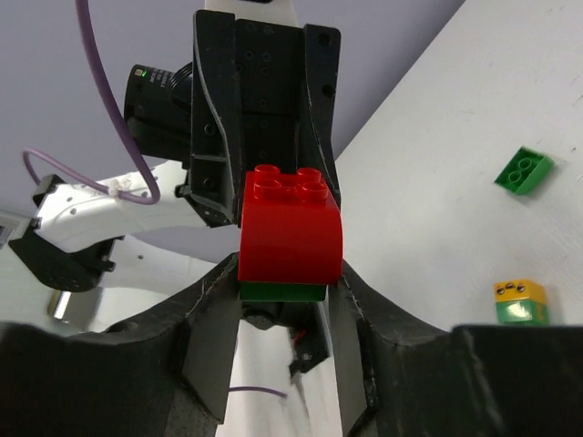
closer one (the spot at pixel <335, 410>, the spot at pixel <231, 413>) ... The spot at pixel <335, 410>
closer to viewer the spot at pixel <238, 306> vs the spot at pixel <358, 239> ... The spot at pixel <238, 306>
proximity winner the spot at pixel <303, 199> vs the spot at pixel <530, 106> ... The spot at pixel <303, 199>
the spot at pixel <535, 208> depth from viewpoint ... 14.6 inches
